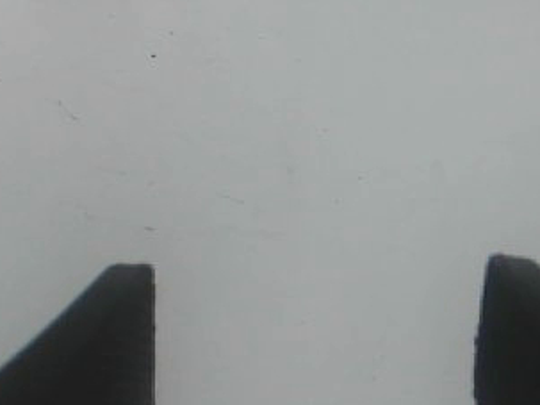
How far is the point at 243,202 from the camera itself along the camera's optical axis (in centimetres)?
43.9

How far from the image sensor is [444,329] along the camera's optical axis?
0.40 meters

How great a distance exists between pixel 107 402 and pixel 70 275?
0.33 m

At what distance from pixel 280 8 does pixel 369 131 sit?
104 mm

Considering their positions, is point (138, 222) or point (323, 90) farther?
point (323, 90)

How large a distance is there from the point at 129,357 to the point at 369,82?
391mm

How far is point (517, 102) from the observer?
0.47 meters

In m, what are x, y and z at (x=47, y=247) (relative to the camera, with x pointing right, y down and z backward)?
(-0.103, 0.020, -0.428)

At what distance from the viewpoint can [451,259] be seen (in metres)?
0.42

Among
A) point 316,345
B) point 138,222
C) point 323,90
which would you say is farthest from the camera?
point 323,90

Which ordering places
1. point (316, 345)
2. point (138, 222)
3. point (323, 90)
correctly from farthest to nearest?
point (323, 90)
point (138, 222)
point (316, 345)

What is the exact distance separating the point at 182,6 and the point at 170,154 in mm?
109

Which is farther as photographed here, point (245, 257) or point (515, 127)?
point (515, 127)

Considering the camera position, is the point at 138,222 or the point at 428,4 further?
the point at 428,4

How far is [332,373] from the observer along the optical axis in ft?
1.28

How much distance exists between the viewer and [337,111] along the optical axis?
0.47 metres

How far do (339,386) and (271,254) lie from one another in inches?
2.75

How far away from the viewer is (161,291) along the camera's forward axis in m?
0.41

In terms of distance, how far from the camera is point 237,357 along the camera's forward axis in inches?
15.55

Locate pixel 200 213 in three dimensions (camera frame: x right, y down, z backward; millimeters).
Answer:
(-33, 5, -436)

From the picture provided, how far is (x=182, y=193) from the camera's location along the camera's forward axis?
443mm

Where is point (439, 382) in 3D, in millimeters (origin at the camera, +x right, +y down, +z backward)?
(72, 75, -387)

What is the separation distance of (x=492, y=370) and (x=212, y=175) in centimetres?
34.0
